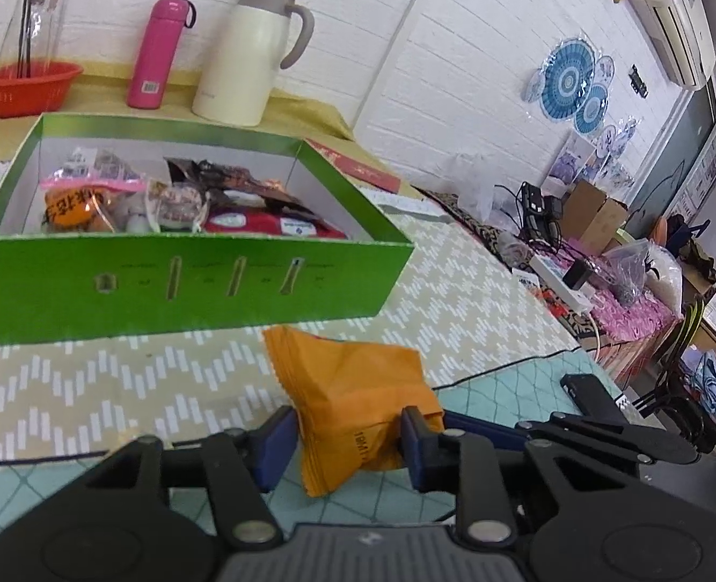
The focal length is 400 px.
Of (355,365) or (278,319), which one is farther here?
(278,319)

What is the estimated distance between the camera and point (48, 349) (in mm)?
170

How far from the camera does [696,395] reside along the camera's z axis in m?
1.10

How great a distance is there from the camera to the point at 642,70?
3.901 feet

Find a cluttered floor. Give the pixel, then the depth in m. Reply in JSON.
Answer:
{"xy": [602, 282], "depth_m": 1.061}

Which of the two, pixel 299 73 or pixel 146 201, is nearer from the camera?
pixel 146 201

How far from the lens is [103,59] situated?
1.664 ft

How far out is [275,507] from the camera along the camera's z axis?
16.3 cm

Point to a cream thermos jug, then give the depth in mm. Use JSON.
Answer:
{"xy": [249, 51], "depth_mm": 551}

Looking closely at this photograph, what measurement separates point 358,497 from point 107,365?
151 millimetres

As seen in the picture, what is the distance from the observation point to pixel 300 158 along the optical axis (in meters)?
0.41

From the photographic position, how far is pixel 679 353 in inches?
45.77

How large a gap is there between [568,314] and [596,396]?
1.474ft

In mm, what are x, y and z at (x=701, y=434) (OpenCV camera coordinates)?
(1263, 505, 990)

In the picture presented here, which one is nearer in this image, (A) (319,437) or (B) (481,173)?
(A) (319,437)

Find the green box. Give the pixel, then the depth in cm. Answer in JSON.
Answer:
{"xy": [189, 298], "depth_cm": 21.1}

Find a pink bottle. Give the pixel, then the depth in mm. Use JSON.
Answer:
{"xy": [157, 51], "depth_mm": 501}

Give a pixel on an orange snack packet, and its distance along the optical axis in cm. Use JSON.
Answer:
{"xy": [355, 390], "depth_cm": 15.4}

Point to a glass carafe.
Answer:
(41,28)

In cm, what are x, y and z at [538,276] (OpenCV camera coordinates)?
(42.0, -3.8, 86.7)

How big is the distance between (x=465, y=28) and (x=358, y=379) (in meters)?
0.98

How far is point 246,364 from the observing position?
227 mm

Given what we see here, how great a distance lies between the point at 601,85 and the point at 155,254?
159.4 centimetres
